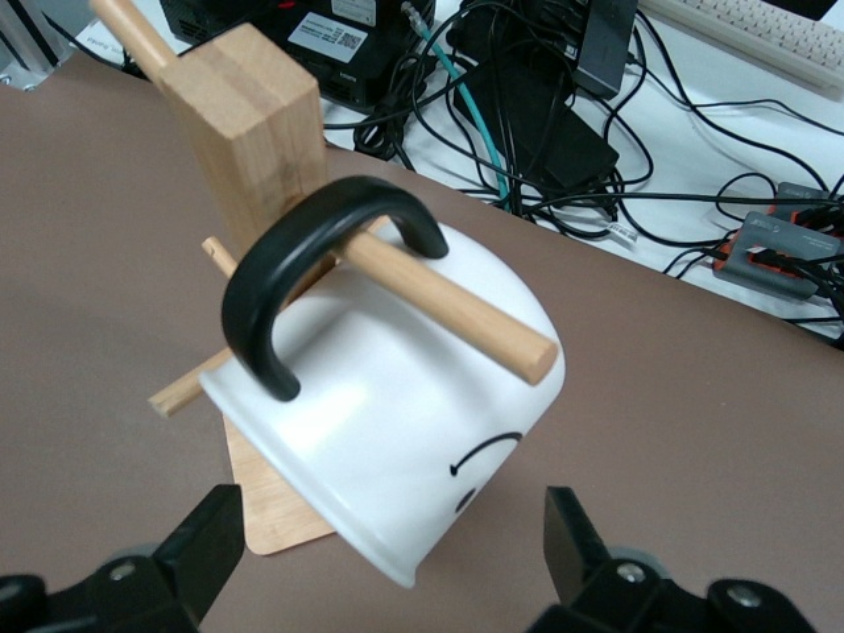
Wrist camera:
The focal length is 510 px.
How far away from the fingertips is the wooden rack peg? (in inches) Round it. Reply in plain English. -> 4 inches.
